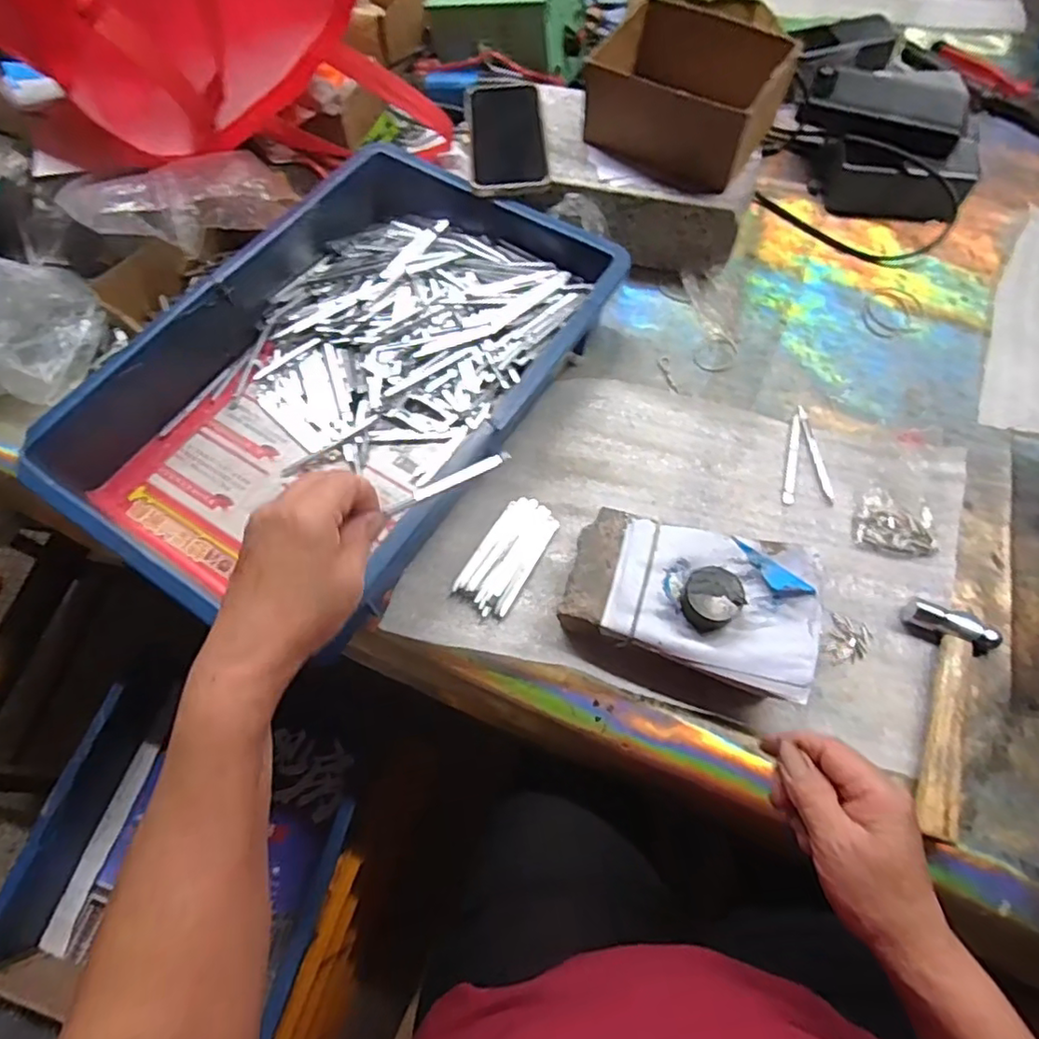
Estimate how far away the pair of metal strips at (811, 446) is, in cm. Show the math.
Edge pixels: (793, 414), (793, 504)
True span ≈ 7.6 cm
Span in the image = 504 - 414 = 90 px
Focal length ≈ 610 px
Distance = focal length × true span / span in the image = 610 × 7.6 / 90 = 51.5 cm
